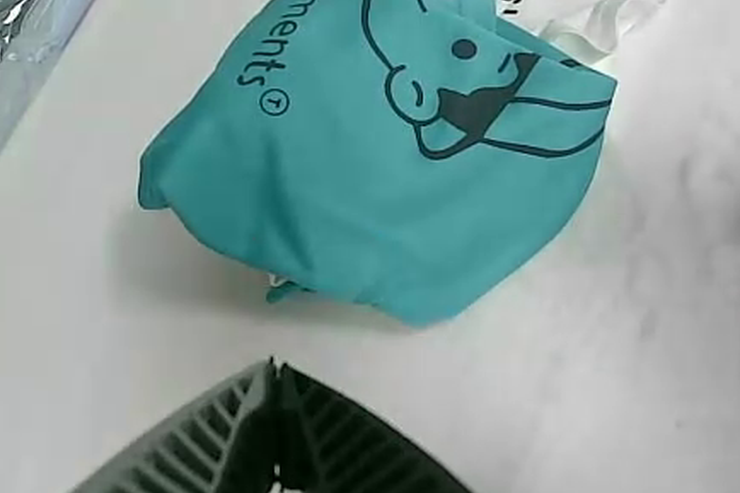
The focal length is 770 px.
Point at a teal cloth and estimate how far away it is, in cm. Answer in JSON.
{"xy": [382, 147], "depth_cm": 30.7}
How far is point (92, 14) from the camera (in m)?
0.488
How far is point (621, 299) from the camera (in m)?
0.292
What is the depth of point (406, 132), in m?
0.309
